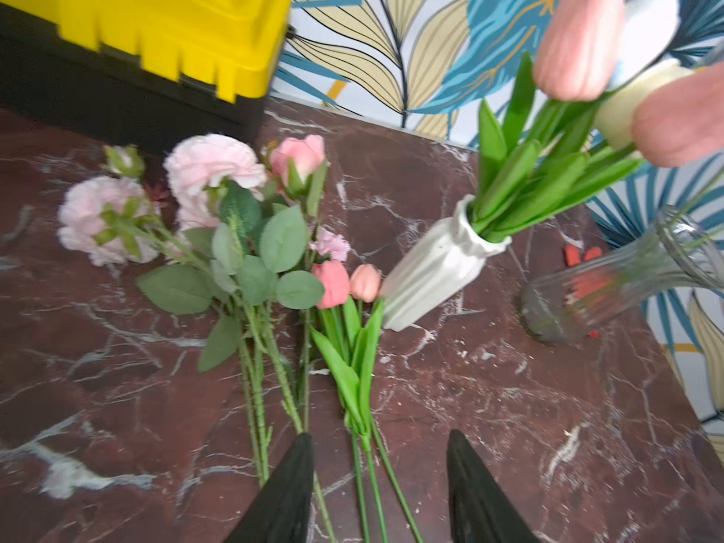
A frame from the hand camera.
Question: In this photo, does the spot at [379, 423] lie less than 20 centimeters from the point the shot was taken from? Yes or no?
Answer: No.

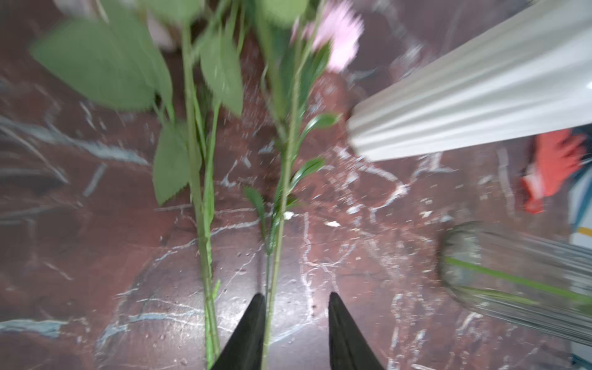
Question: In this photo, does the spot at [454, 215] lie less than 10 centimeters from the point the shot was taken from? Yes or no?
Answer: No.

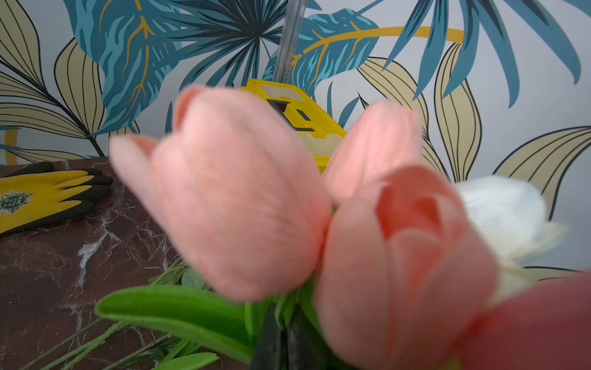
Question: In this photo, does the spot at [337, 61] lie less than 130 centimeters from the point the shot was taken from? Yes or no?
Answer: Yes.

